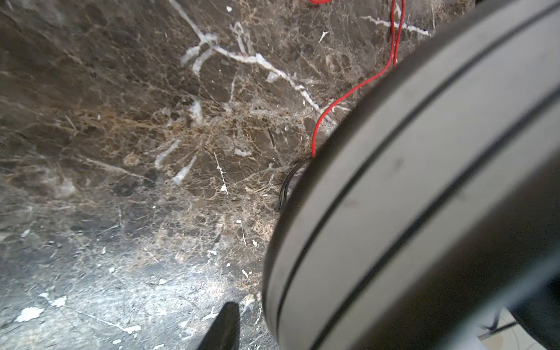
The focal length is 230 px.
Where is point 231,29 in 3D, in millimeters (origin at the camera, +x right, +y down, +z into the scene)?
(-37, -104, 181)

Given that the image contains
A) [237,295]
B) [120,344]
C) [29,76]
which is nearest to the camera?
[29,76]

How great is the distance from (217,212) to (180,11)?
0.445 feet

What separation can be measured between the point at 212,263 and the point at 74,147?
0.118m

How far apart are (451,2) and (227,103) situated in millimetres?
456

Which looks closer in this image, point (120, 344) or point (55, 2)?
point (55, 2)

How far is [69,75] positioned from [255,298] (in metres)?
0.207

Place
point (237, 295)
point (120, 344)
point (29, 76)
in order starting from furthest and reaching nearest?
point (237, 295), point (120, 344), point (29, 76)

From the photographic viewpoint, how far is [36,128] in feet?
0.407

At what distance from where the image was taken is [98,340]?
0.148 metres

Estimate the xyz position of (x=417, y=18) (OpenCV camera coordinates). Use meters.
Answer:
(0.200, -0.211, 0.341)

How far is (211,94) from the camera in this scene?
0.579 feet

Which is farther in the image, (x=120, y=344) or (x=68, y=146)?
(x=120, y=344)

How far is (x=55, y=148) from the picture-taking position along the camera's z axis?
0.129 m

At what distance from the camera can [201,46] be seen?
16.9 centimetres

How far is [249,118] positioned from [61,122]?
118mm

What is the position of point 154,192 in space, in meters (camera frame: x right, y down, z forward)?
(-0.087, 0.012, 0.160)

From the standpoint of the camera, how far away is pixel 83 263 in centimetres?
14.0

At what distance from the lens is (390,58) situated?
12.26 inches

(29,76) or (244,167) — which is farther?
(244,167)

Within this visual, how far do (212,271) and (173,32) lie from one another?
0.551ft

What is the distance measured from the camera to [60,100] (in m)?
0.129

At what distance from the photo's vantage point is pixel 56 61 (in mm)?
127
